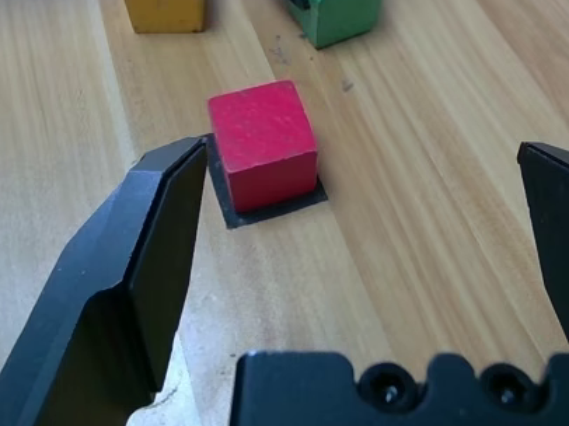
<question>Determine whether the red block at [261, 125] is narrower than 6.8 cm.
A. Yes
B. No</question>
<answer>A.</answer>
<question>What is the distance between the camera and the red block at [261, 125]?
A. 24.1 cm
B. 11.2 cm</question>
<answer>A.</answer>
